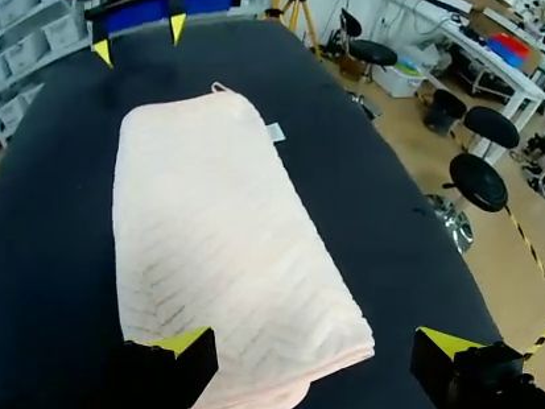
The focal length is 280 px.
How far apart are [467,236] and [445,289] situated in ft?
3.69

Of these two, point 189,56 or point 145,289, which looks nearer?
point 145,289

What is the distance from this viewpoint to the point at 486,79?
6.455 feet

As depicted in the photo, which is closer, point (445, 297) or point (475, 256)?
point (445, 297)

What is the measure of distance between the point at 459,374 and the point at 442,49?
2.90 m

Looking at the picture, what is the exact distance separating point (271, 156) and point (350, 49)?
1.39 metres

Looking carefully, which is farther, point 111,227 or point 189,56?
point 189,56

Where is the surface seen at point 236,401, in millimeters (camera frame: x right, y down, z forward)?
(-31, 136, 159)

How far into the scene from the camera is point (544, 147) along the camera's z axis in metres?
1.44

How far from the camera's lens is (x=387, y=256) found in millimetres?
262

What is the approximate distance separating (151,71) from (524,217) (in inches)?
79.92

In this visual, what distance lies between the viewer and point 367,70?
182.0cm

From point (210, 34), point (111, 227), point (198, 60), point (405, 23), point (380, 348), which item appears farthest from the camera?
point (405, 23)

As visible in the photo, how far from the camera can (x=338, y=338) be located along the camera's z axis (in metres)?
0.19

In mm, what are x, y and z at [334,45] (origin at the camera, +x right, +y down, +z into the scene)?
(472, -1398, 2093)

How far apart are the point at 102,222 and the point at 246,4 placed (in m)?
1.72

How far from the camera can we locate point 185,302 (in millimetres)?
203

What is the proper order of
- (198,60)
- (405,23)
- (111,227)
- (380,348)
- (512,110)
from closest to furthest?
1. (380,348)
2. (111,227)
3. (198,60)
4. (512,110)
5. (405,23)

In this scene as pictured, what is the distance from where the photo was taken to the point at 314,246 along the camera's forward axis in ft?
0.83

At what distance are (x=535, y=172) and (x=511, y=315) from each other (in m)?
1.44

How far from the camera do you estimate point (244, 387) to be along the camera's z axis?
162 mm

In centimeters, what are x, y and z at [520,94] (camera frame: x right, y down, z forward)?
(122.4, -63.9, 92.1)

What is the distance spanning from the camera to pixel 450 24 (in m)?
1.26
